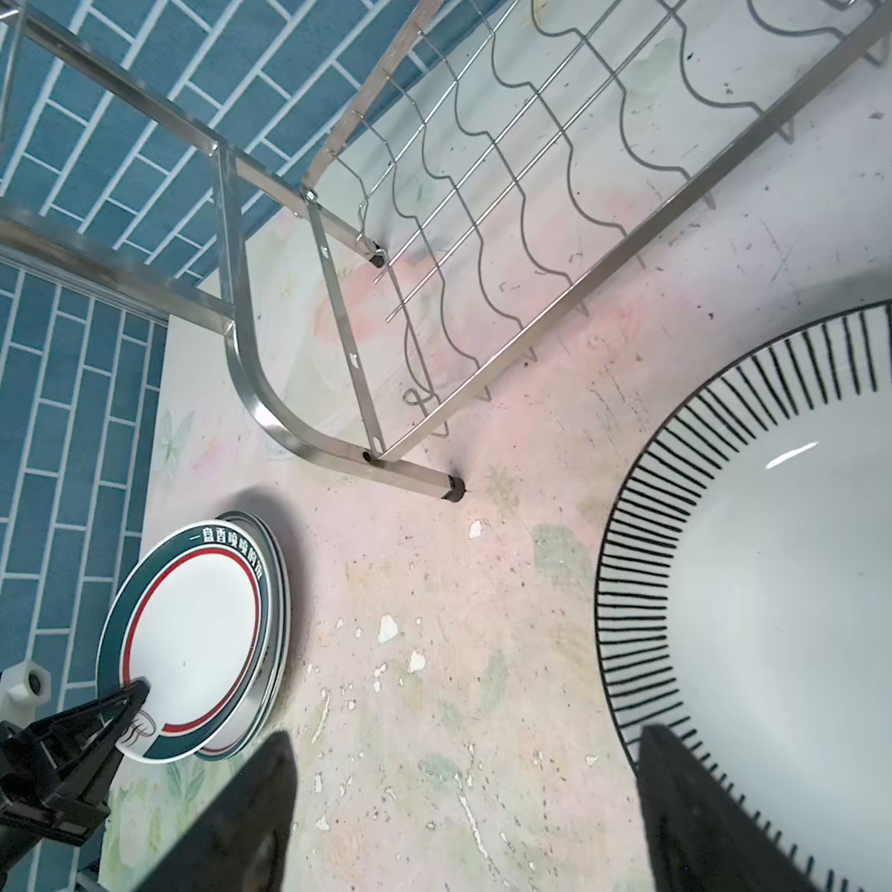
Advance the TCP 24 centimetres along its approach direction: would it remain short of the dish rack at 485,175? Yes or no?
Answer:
Yes.
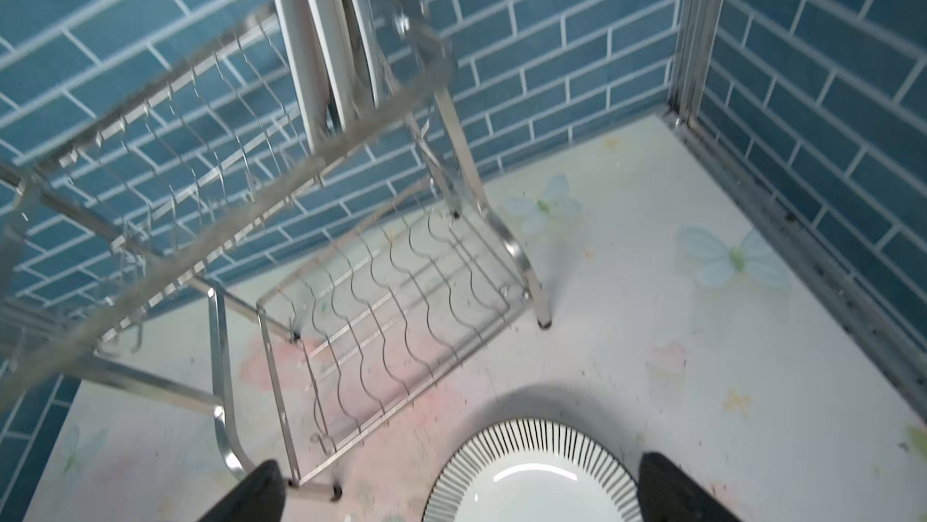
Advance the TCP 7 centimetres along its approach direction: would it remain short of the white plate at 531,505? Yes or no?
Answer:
Yes.
